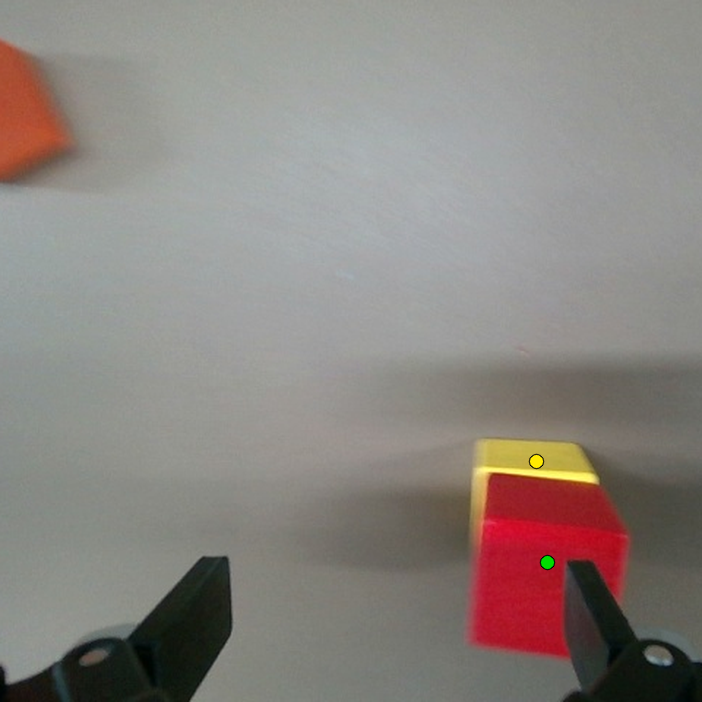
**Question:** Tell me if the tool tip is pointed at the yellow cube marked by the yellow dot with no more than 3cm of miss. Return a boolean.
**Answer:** false

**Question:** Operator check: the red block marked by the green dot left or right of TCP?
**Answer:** Looks like right.

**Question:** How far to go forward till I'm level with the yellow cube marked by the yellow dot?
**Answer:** Looks like 8.8cm.

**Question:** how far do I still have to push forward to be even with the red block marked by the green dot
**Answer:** Something like 3.0cm.

